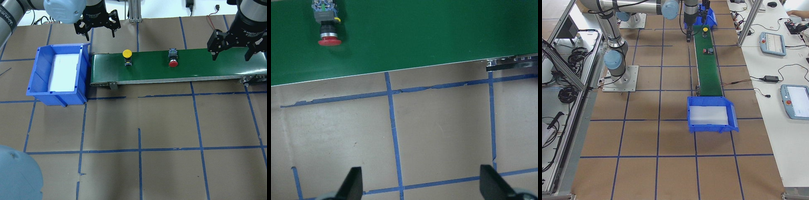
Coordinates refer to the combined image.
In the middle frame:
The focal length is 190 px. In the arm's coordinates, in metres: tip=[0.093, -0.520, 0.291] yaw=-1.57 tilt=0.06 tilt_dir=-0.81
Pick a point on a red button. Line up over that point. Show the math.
Red button: pixel (329, 39)
Where the gripper would land: (405, 115)
Offset right in the image ≈ -0.133 m
Offset up in the image ≈ 0.153 m
Image right, in the arm's axes = (cos(yaw), sin(yaw)) = (cos(-1.57), sin(-1.57)) = (0.001, -1.000)
Image up, in the arm's axes = (-sin(yaw), cos(yaw)) = (1.000, 0.001)
Move = offset right · image right + offset up · image up = -0.133 · (0.001, -1.000) + 0.153 · (1.000, 0.001) = (0.153, 0.133) m
Goal = tip + move = (0.093, -0.520) + (0.153, 0.133) = (0.246, -0.387) m
Length of the move = √(0.153² + 0.133²) = 0.203 m
Lined up already (within 0.02 m)? 0.203 ≥ 0.02, so no
